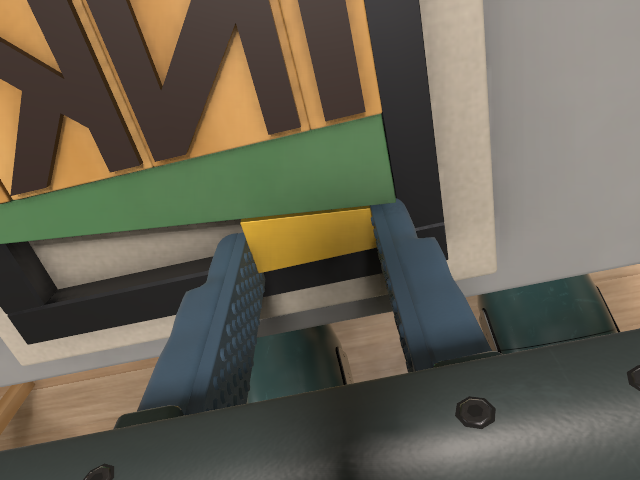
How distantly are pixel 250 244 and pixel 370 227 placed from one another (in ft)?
0.125

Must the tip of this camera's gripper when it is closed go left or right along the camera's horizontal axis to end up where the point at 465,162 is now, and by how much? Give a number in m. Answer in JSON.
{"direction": "right", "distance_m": 0.050}

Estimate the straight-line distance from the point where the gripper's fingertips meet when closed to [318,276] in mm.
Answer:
15

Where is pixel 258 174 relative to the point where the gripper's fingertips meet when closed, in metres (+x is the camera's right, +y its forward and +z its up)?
(-0.016, -0.019, 0.020)

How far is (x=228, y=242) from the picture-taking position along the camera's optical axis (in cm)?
14.4

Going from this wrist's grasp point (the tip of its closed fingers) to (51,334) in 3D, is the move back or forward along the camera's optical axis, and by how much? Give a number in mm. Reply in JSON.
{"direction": "forward", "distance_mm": 19}

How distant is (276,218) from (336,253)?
0.022m

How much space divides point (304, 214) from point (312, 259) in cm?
1.6

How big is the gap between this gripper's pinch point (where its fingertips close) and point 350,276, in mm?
19

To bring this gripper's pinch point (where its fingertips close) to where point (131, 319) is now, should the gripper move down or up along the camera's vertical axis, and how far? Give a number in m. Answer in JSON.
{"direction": "down", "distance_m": 0.028}

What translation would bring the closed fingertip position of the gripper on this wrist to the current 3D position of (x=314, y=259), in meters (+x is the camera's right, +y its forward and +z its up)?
(0.000, -0.005, -0.005)

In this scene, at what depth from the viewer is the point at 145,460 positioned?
6.2 cm

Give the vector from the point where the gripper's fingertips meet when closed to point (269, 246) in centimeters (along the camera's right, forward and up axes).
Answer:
(-1.4, -0.7, -0.1)

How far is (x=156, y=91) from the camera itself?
118 millimetres

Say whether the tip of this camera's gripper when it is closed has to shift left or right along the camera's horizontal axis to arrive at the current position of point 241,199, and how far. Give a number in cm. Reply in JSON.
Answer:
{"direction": "left", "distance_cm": 2.2}

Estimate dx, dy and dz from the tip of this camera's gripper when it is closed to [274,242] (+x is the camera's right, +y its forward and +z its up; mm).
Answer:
(-13, -8, 0)

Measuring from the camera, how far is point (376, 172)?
134 millimetres

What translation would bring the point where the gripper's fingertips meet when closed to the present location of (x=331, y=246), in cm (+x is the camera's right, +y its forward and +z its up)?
(0.5, -0.7, -0.1)

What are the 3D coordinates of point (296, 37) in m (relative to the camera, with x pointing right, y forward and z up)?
(-0.006, 0.115, 0.051)

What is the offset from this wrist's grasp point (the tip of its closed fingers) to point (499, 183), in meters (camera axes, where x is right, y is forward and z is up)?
(0.072, 0.028, 0.023)
